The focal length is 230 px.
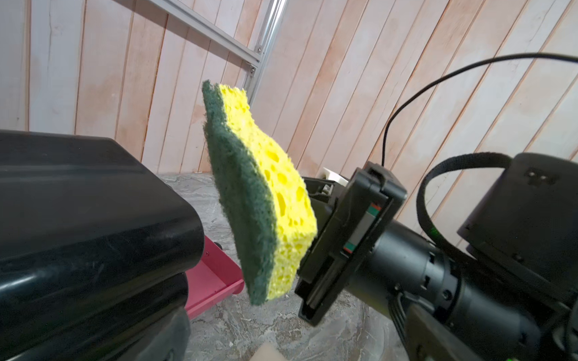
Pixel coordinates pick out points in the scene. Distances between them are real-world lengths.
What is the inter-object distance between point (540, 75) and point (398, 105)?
0.858 ft

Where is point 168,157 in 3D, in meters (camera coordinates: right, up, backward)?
(-0.345, 0.059, -0.665)

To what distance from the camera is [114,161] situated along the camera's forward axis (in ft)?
0.73

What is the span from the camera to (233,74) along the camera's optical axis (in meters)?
0.72

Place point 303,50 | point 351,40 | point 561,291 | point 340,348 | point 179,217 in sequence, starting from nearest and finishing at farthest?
1. point 561,291
2. point 179,217
3. point 340,348
4. point 351,40
5. point 303,50

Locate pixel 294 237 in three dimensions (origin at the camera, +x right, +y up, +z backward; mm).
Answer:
(2, -20, -86)

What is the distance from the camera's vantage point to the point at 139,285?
17.1 centimetres

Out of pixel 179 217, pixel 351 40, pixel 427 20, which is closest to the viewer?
pixel 179 217

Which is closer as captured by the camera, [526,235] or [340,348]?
[526,235]

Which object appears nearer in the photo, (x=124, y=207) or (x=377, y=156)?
(x=124, y=207)

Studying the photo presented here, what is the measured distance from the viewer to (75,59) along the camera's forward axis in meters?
0.44

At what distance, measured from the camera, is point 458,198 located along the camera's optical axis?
521 mm

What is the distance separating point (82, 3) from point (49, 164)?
0.41 m

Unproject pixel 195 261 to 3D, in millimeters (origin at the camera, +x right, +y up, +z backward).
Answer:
(-86, -70, -210)

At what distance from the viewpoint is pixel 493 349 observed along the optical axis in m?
0.11

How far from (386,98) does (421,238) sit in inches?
21.21

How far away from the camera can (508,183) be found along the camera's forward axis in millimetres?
131

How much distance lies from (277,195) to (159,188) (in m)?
0.17

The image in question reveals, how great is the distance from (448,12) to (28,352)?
782 millimetres

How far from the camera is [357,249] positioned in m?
0.11

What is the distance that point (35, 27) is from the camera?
387mm

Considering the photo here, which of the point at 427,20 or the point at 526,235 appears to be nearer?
the point at 526,235

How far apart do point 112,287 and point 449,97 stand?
2.166ft
